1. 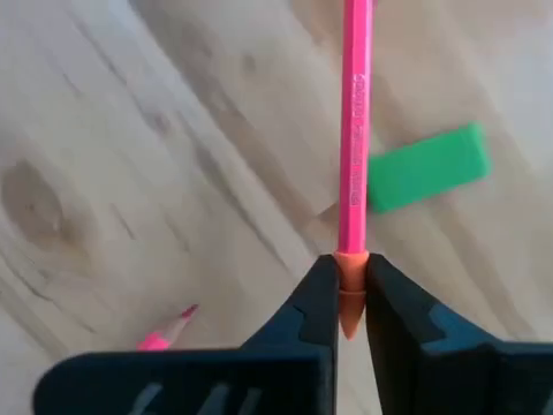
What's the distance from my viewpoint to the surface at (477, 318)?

13.9 centimeters

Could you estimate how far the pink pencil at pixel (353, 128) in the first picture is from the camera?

9.1 centimeters

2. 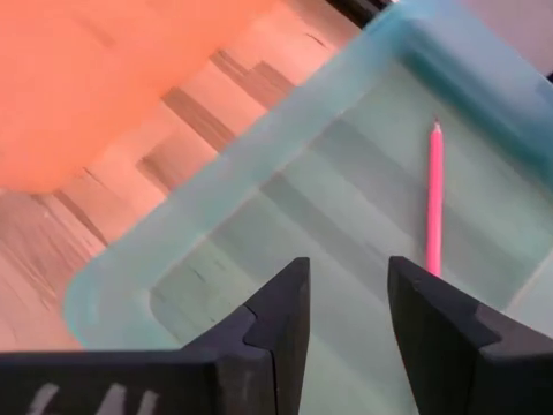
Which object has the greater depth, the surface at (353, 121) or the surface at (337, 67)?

the surface at (353, 121)

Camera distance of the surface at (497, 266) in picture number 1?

13.8 centimeters

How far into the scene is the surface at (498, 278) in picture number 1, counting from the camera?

13.8 centimeters

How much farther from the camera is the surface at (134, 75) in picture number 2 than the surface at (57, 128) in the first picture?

13.6 centimeters

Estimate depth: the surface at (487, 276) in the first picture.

13.8 centimeters

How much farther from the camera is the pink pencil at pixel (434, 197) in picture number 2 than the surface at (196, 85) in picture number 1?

10.8 centimeters

